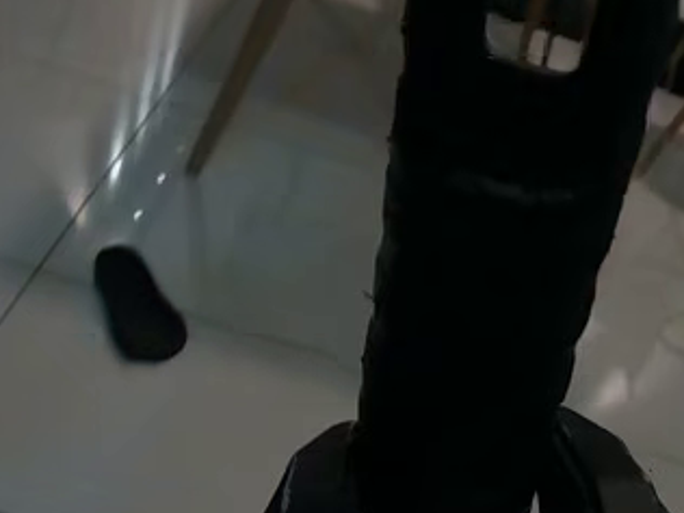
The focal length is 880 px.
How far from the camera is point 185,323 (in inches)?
43.66

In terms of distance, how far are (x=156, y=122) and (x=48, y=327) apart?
487mm

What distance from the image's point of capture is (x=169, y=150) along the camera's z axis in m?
1.37

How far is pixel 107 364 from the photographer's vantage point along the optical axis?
40.34 inches

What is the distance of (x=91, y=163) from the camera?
1295 mm

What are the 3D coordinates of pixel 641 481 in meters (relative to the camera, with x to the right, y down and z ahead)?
(0.031, 0.023, 0.088)

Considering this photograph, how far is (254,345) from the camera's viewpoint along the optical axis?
111.5 centimetres

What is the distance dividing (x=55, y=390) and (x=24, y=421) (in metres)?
0.05

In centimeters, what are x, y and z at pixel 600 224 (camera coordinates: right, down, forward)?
(2.3, -0.3, 7.7)

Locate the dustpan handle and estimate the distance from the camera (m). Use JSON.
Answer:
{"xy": [514, 275], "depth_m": 0.076}

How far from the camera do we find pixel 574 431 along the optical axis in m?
0.10

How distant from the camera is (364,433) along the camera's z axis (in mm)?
91

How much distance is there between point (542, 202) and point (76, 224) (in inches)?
46.32

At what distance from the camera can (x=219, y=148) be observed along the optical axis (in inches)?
55.85
